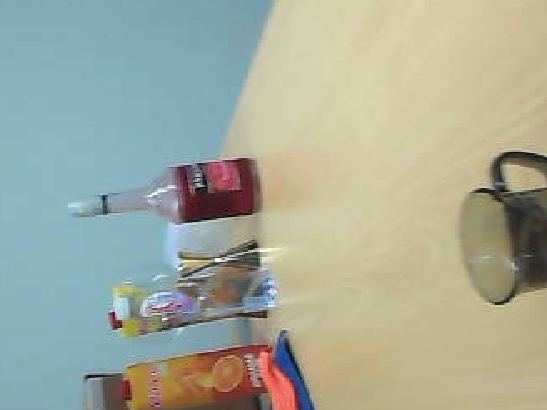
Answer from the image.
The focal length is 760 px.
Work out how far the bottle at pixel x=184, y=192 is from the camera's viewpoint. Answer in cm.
That's 113.5 cm.
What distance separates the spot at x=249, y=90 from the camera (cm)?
Close to 114.9 cm.
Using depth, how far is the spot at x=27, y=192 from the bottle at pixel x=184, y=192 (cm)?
Approximately 138.1 cm.
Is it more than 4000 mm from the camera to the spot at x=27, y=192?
no
